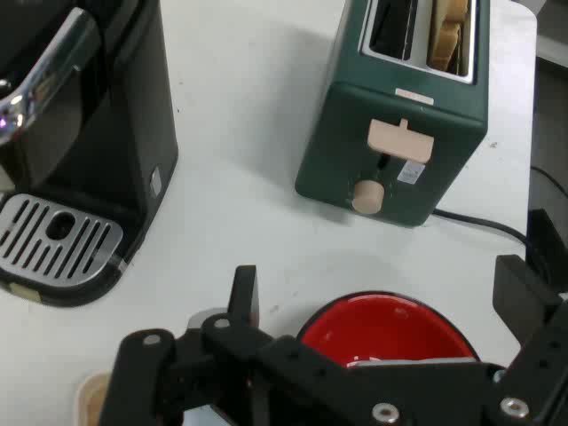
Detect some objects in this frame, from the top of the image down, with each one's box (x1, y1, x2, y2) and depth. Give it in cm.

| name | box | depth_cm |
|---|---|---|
| black coffee machine | [0, 0, 178, 306] | 40.4 |
| bread slice | [429, 0, 469, 71] | 42.1 |
| green toaster | [296, 0, 490, 226] | 40.8 |
| red bowl | [298, 292, 478, 367] | 44.5 |
| bread slice | [75, 373, 110, 426] | 40.8 |

